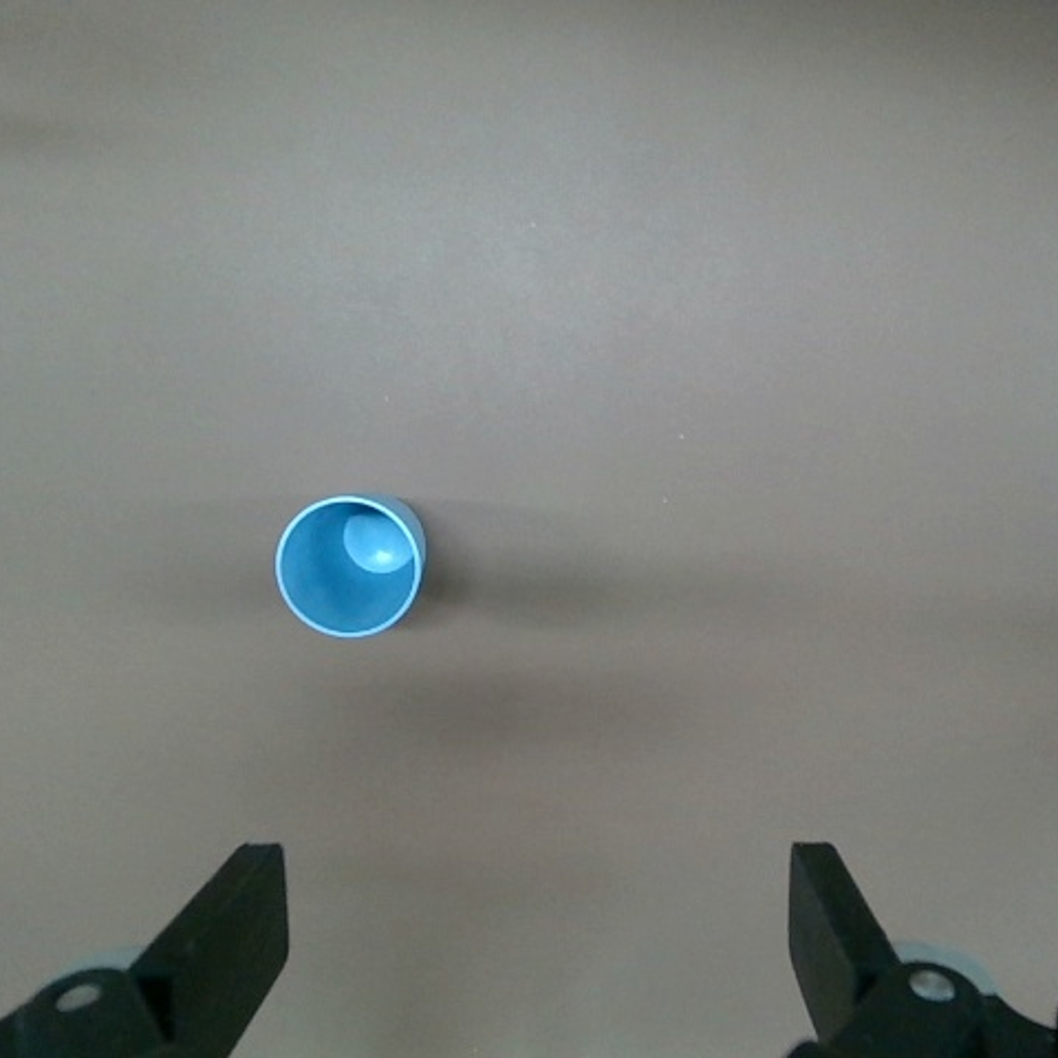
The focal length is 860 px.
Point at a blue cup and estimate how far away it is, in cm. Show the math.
Pixel: (351, 556)
Endpoints: (276, 565), (422, 565)
Size in the image = 422 − 276 = 146 px
Physical size ≈ 9.2 cm
Depth = focal length × physical size / size in the image = 860 × 9.2 / 146 = 54.2 cm
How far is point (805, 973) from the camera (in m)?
0.139
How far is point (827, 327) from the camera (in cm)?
55.3
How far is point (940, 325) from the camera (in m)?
0.559
